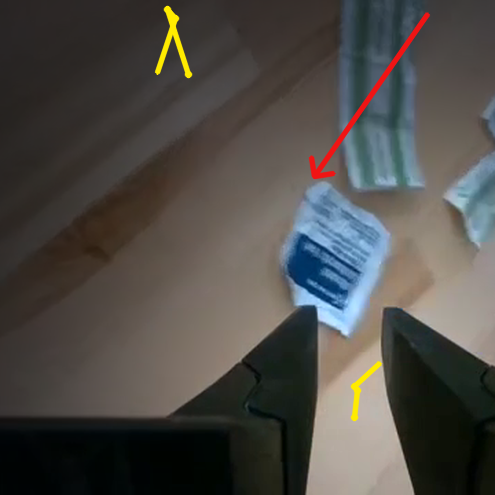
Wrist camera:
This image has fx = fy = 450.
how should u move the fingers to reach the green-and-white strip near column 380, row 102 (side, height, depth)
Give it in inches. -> right by 0.8, then up by 2.0, then forward by 4.0
